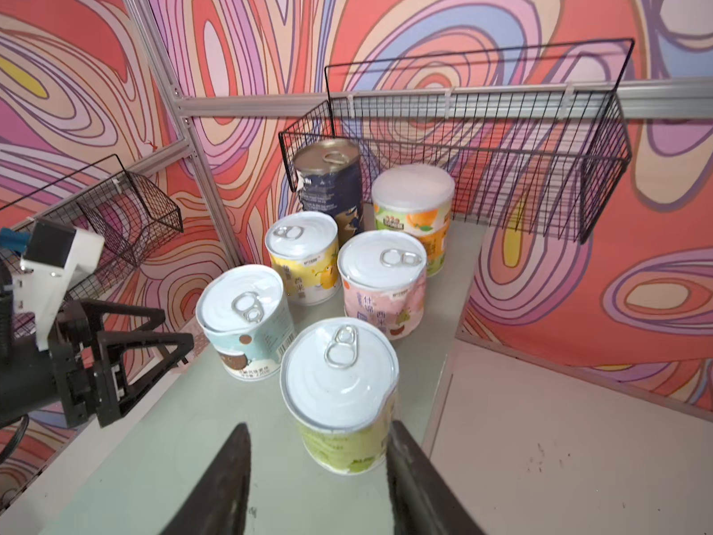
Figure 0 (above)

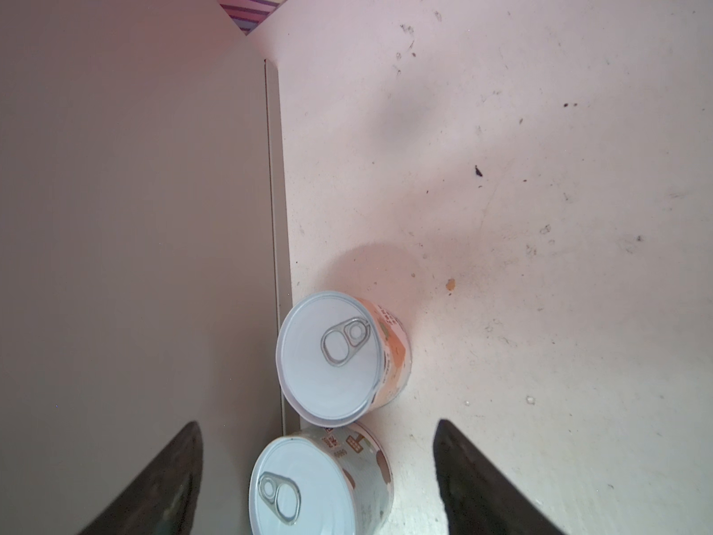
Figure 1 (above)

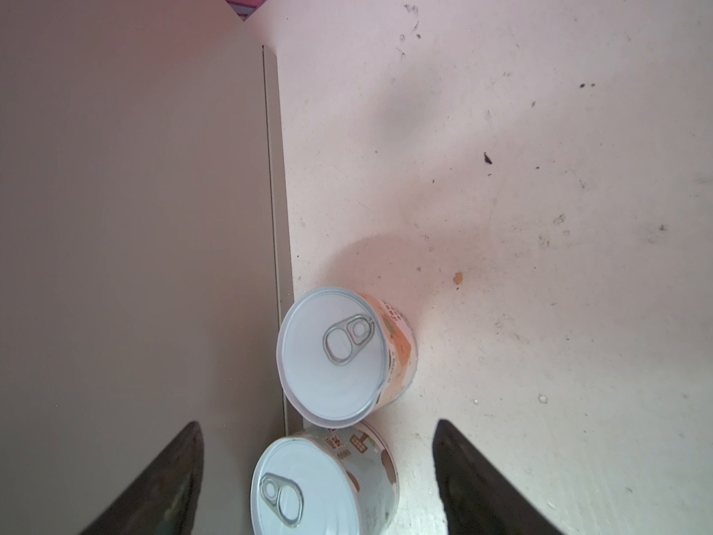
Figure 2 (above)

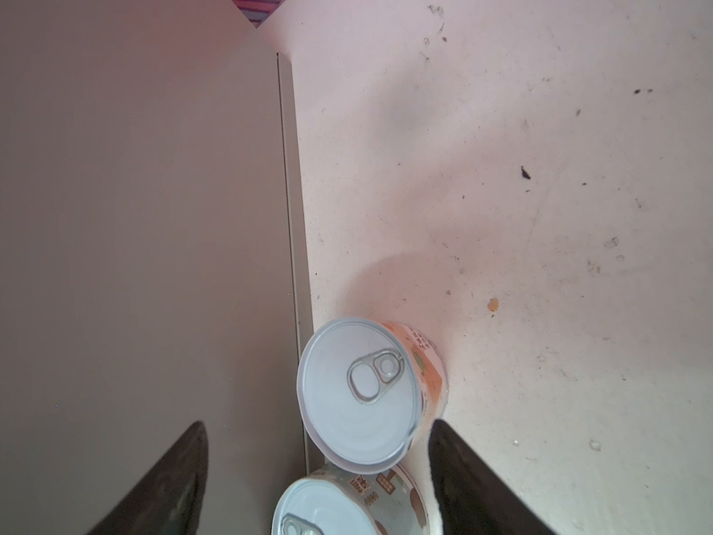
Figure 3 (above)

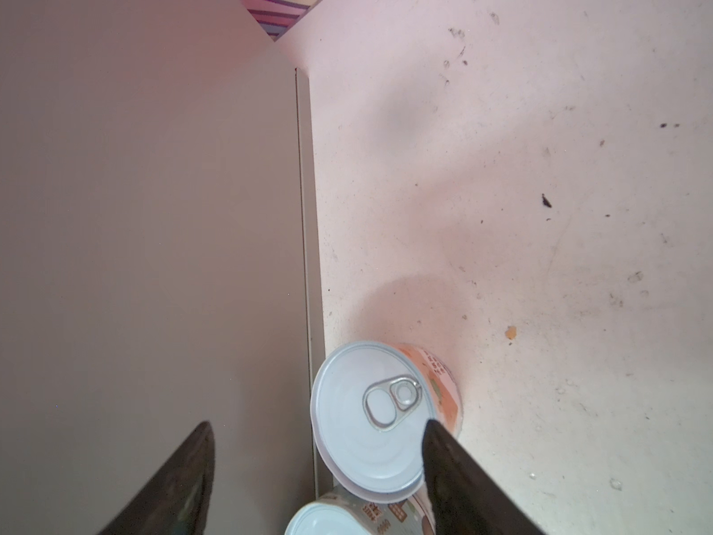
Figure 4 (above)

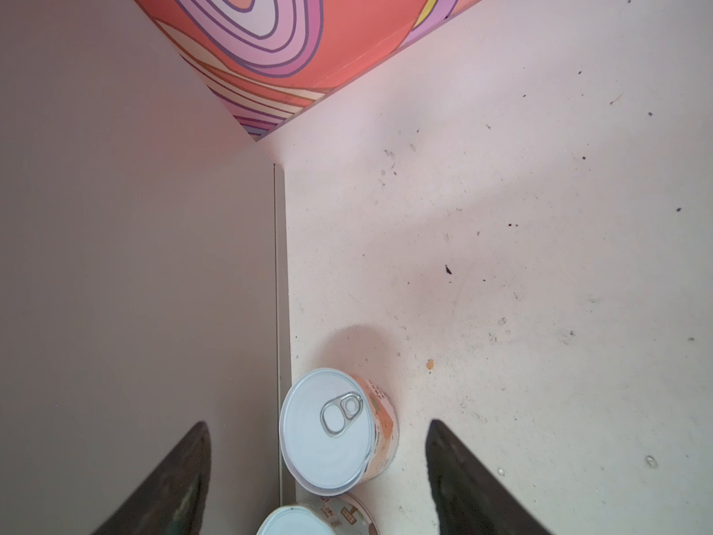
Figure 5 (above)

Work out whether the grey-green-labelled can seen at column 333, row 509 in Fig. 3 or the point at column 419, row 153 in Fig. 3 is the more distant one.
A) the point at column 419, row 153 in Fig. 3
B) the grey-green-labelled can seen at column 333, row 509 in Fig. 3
A) the point at column 419, row 153 in Fig. 3
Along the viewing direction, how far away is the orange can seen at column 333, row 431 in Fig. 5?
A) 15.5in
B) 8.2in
B) 8.2in
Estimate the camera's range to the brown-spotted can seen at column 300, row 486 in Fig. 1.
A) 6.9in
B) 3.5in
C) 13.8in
A) 6.9in
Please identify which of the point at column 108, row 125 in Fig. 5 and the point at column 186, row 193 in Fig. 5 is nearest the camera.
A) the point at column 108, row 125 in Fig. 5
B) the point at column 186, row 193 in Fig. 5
A) the point at column 108, row 125 in Fig. 5
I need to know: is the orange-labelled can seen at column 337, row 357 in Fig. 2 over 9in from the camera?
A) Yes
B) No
B) No
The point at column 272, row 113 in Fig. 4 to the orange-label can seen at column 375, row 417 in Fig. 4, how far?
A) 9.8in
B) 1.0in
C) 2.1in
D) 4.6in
A) 9.8in
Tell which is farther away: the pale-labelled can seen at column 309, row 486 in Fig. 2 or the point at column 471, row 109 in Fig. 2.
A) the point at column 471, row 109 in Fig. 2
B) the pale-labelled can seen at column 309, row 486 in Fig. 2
A) the point at column 471, row 109 in Fig. 2
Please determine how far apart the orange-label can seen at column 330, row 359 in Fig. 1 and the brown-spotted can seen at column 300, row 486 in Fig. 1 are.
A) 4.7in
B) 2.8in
B) 2.8in
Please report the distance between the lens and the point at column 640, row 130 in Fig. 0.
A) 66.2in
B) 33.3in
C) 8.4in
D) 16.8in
D) 16.8in
